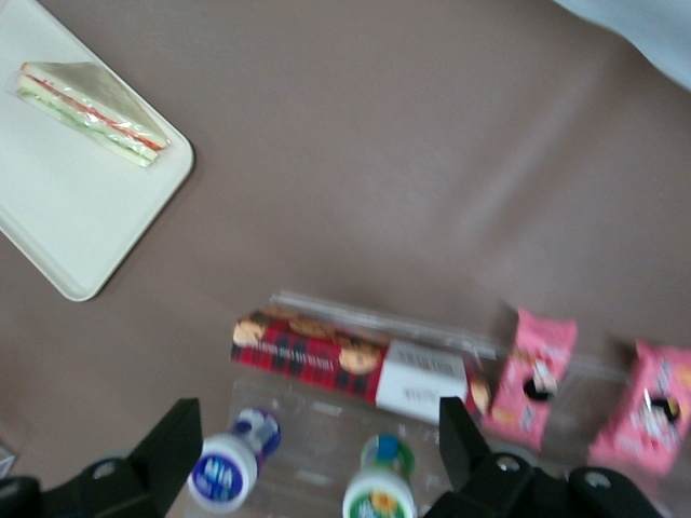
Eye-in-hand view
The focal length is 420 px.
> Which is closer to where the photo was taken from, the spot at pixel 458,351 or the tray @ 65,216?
the spot at pixel 458,351
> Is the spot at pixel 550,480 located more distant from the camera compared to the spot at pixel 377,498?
no
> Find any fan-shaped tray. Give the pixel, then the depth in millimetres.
not found
